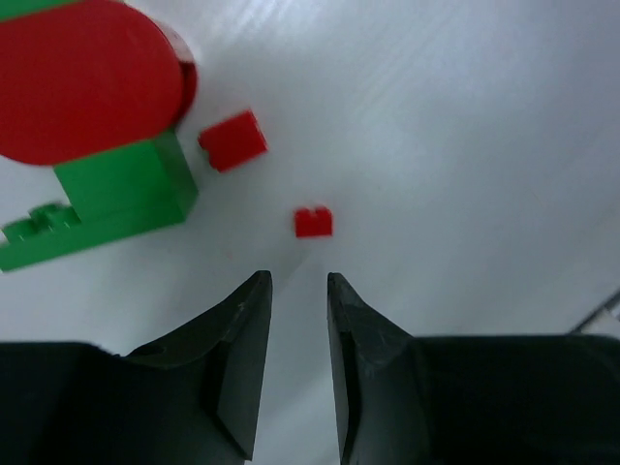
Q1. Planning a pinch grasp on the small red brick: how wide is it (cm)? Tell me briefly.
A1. 1.6cm

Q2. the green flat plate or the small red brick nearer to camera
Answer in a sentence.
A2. The green flat plate is closest.

